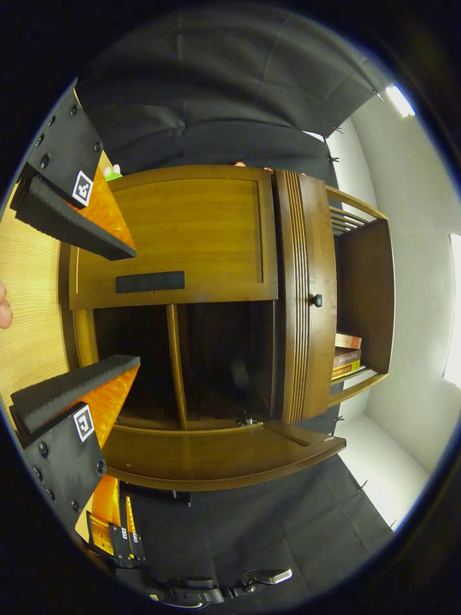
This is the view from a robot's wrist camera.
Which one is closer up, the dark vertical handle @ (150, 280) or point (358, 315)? dark vertical handle @ (150, 280)
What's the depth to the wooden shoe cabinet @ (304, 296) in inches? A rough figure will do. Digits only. 16
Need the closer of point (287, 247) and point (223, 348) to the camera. point (287, 247)
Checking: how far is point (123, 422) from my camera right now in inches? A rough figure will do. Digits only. 15
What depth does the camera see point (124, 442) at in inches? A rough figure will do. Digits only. 12
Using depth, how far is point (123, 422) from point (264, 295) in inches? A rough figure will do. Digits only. 19
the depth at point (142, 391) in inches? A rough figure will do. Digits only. 23
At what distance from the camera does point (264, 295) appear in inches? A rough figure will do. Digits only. 16
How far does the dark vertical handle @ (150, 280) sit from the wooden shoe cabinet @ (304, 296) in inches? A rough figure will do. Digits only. 13
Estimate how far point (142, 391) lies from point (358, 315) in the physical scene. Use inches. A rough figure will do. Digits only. 39
